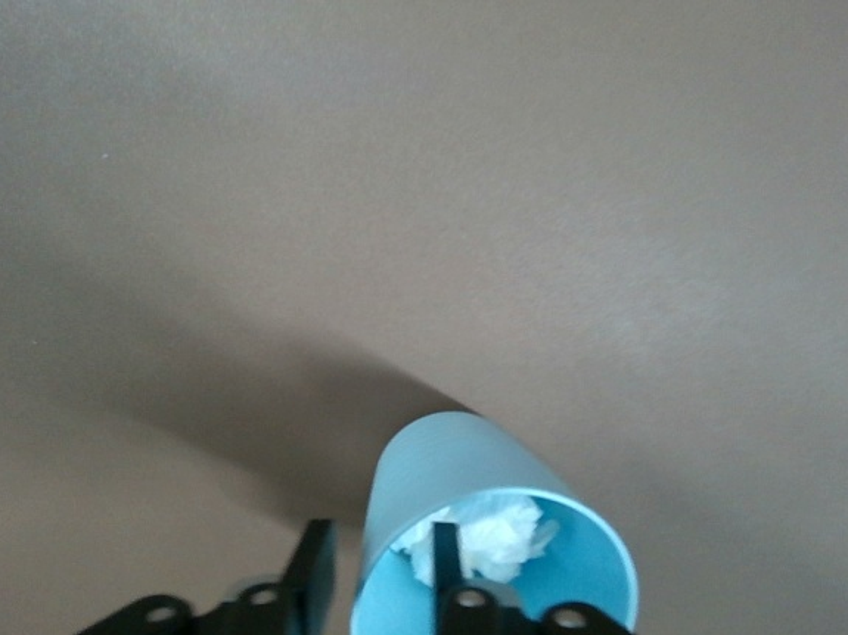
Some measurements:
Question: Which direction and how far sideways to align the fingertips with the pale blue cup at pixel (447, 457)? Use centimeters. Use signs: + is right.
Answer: 1.9

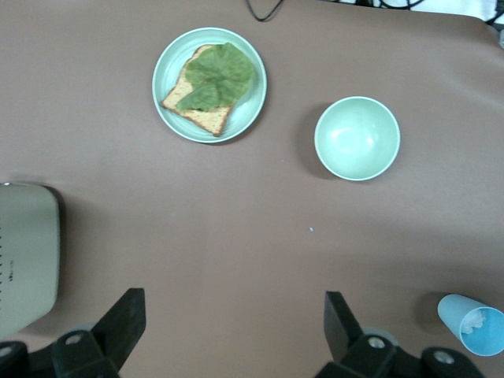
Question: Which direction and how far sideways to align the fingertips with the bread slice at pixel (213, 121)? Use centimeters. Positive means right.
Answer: -6.2

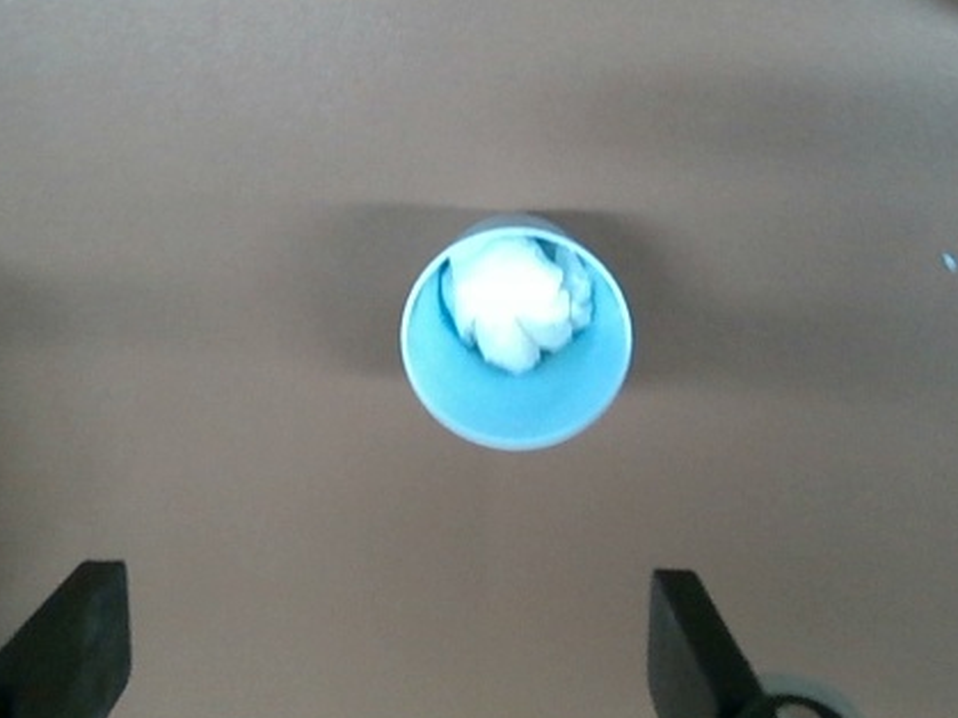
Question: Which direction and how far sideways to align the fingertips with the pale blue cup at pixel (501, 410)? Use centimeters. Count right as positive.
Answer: 3.0

